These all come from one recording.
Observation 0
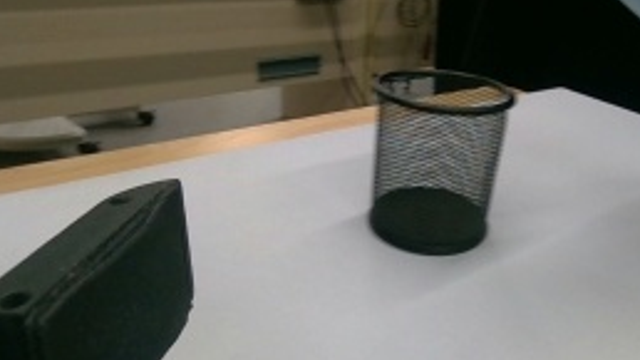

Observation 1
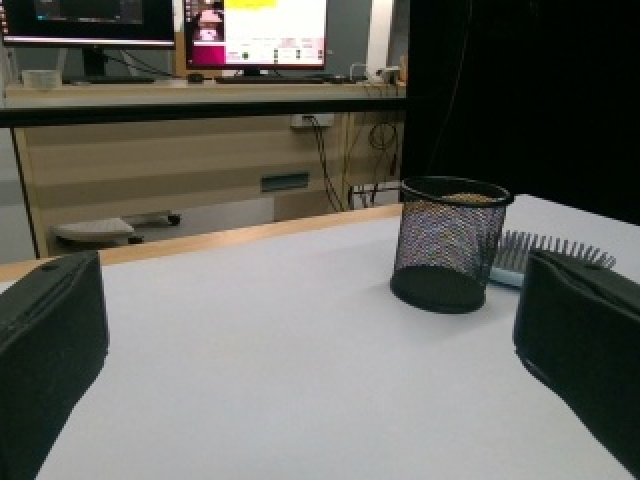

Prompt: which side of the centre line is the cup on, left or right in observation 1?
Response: Right

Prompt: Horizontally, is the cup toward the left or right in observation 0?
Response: Right

